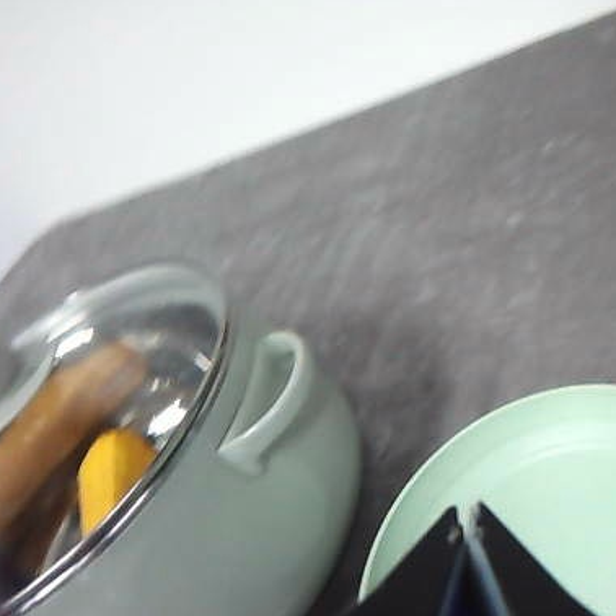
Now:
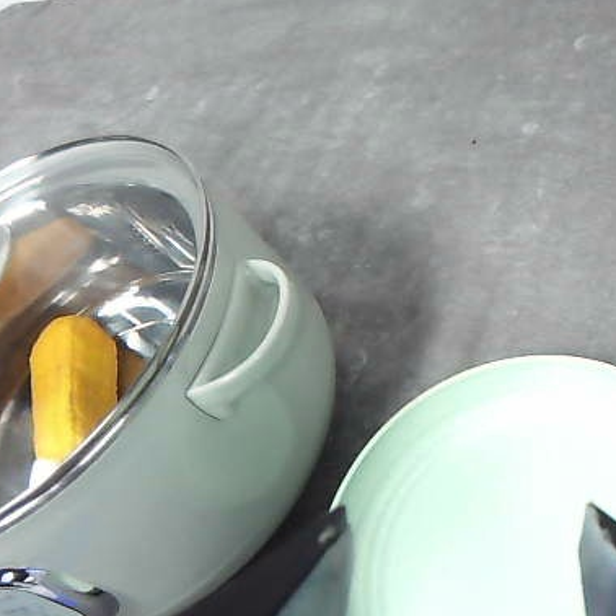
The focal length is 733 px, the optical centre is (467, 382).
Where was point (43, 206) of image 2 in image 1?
[89, 336]
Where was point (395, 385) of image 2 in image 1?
[419, 451]
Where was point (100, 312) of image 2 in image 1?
[148, 429]
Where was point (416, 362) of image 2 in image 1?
[436, 428]
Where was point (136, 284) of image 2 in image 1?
[177, 398]
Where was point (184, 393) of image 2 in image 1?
[214, 453]
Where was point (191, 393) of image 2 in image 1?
[220, 451]
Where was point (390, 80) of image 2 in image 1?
[388, 209]
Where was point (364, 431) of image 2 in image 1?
[393, 493]
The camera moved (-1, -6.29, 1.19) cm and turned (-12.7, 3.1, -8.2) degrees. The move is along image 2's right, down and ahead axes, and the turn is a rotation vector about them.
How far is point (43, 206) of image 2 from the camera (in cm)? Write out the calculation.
Match in image 1: (89, 336)
Lens distortion: small
Corrected for the turn = (89, 336) rotated by (12.7, -3.1, 8.2) degrees = (41, 102)
Disparity in y = 102 - 206 = -104 px
Pixels from centre = 102 - 382 = -280 px
Depth = (focal length * move down - pixels from centre * move ahead) / disparity = (733 * (-6.29) - (-280) * 1.19) / (-104) = (-4610.57 - (-333.2)) / (-104) = -4277.37 / (-104) = 41.1 cm
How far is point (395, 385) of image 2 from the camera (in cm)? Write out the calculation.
Match in image 1: (419, 451)
Lens distortion: small
Corrected for the turn = (419, 451) rotated by (12.7, -3.1, 8.2) degrees = (381, 278)
Disparity in y = 278 - 385 = -107 px
Pixels from centre = 278 - 382 = -104 px
Depth = (focal length * move down - pixels from centre * move ahead) / disparity = (733 * (-6.29) - (-104) * 1.19) / (-107) = (-4610.57 - (-123.76)) / (-107) = -4486.81 / (-107) = 41.9 cm
